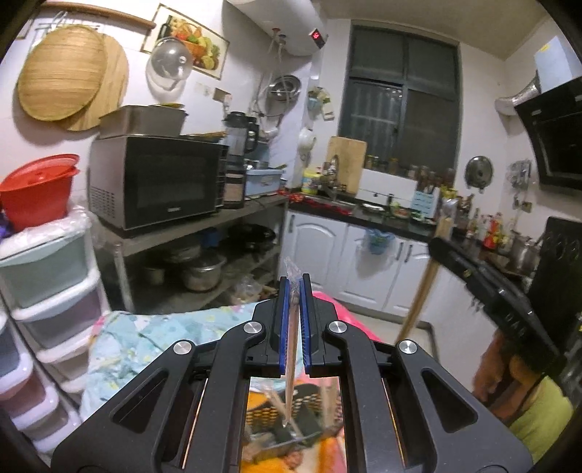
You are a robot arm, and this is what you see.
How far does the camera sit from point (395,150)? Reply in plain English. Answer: The photo places point (395,150) at a depth of 1.77 metres.
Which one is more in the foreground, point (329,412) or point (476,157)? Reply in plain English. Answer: Out of point (329,412) and point (476,157), closest to the camera is point (329,412).
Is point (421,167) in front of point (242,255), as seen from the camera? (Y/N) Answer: N
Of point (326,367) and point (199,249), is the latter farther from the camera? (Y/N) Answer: Y
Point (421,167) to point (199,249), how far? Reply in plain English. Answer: A straight line from point (421,167) to point (199,249) would be 1.81 metres long.
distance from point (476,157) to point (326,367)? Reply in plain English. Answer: From point (476,157) to point (326,367) it is 2.13 metres.
